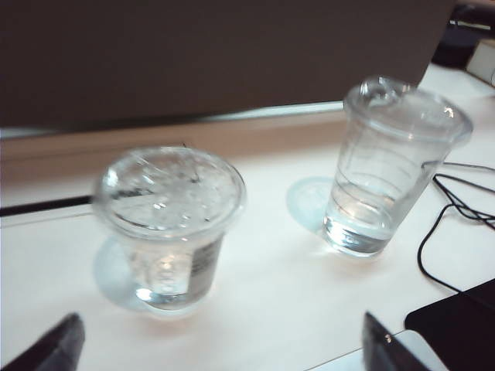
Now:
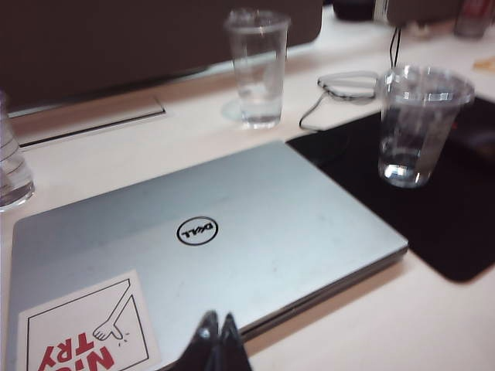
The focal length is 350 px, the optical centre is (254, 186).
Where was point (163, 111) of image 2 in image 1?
[197, 179]
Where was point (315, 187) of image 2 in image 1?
out of view
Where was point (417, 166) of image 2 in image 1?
out of view
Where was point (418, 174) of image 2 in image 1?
out of view
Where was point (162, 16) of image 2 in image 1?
[221, 32]
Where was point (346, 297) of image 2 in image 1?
out of view
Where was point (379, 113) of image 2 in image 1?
out of view
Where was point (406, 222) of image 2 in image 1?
out of view
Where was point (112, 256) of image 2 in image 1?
out of view
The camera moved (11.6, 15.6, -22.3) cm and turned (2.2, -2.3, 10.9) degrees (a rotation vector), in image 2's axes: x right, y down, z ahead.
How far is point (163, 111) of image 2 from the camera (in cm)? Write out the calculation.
In image 1: (197, 179)
Lens distortion: small
Without the rotation = (197, 179) rotated by (-2.2, 2.3, -10.9) degrees = (212, 202)
Parallax in y = 202 - 111 = 91 px
Pixels from centre = 202 - 186 = 16 px
Depth = (focal length * move down - pixels from centre * move ahead) / parallax = (350 * 15.6 - 16 * (-22.3)) / 91 = (5460 - (-356.8)) / 91 = 5816.8 / 91 = 63.9 cm
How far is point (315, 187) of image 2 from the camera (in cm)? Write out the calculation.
In image 1: out of view, so can't triangulate
Estimated depth ~ 39.1 cm
